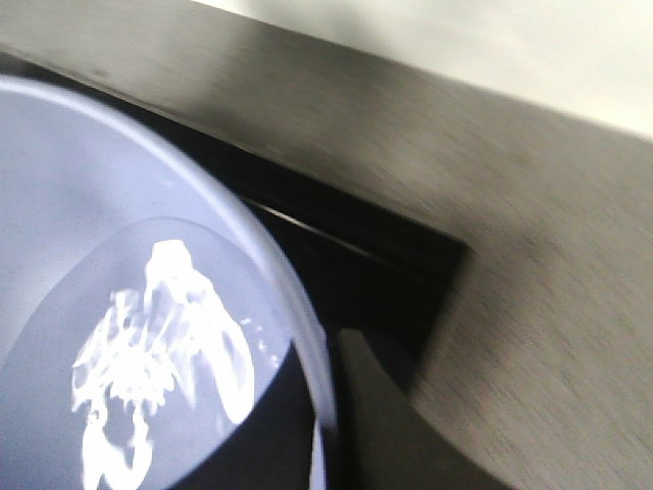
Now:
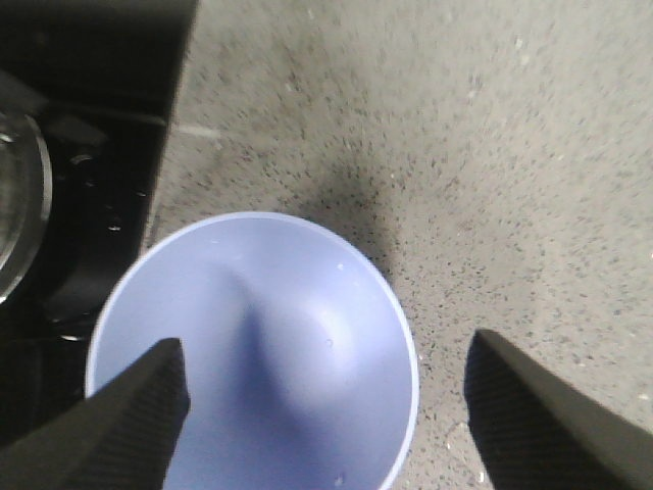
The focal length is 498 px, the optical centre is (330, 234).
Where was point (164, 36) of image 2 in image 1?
[434, 279]
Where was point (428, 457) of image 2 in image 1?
out of view
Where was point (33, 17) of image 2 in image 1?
[306, 220]
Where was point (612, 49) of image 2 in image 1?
out of view
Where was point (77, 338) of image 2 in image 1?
out of view
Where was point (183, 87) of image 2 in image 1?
[441, 337]
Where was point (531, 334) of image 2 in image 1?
out of view
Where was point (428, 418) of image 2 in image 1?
out of view
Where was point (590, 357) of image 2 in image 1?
out of view
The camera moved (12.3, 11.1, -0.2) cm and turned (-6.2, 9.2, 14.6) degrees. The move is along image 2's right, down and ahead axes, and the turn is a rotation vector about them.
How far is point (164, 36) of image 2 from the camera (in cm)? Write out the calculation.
In image 1: (434, 279)
Lens distortion: small
Without the rotation = (434, 279) rotated by (6.2, -9.2, -14.6) degrees = (354, 208)
Disparity in x = 354 − 164 = 190 px
Pixels from centre = 354 − 330 = 24 px
Depth = (focal length × move right − pixels from centre × move ahead) ÷ disparity = (498 × 12.3 − 24 × (-0.2)) ÷ 190 = (6125.4 − (-4.8)) ÷ 190 = 6130.2 ÷ 190 = 32.3 cm
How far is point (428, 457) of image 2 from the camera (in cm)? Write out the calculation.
In image 1: out of view, so can't triangulate
Depth by eye ≈ 27.2 cm
